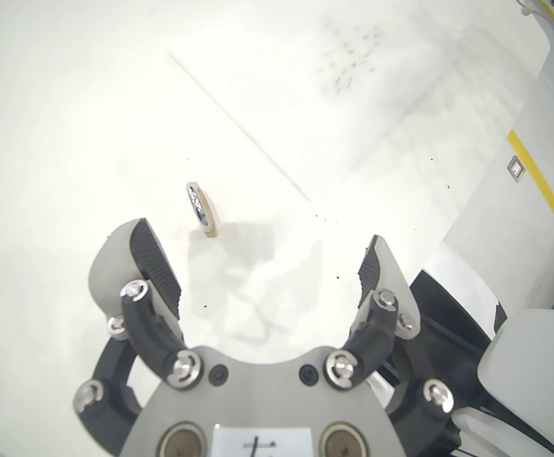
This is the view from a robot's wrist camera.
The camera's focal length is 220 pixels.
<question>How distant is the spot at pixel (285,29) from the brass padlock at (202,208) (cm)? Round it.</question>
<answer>I'd say 21 cm.</answer>
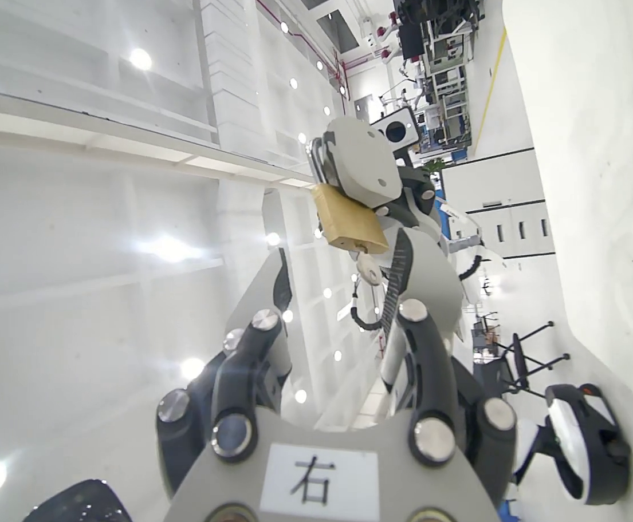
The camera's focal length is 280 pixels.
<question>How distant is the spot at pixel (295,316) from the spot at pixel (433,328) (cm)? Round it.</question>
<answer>I'd say 519 cm.</answer>
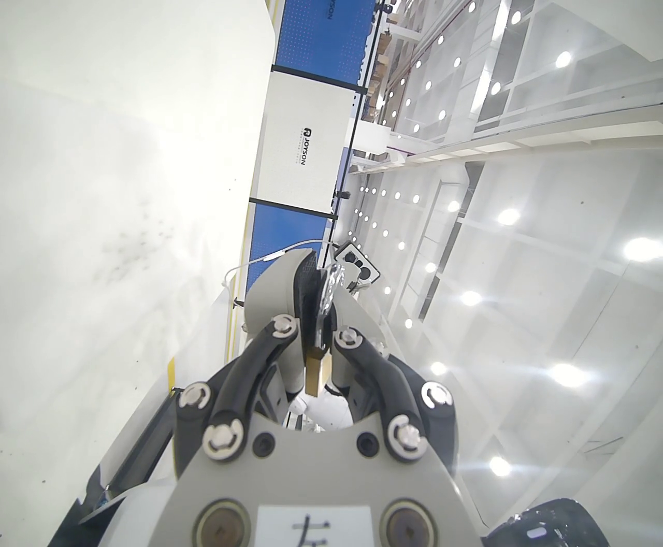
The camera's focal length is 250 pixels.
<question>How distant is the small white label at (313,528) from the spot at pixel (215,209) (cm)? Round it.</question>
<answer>I'd say 46 cm.</answer>
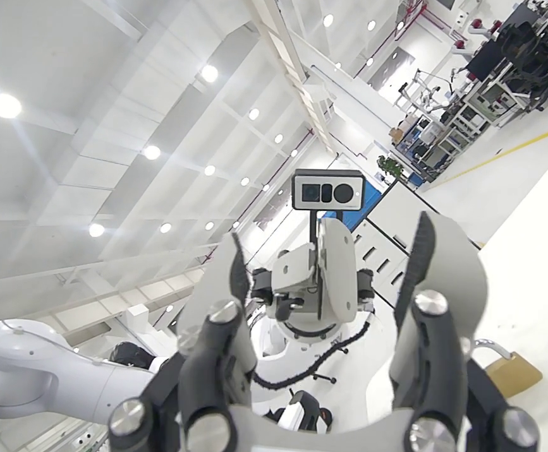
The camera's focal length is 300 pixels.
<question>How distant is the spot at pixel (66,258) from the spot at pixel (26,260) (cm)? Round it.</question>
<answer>I'd say 56 cm.</answer>
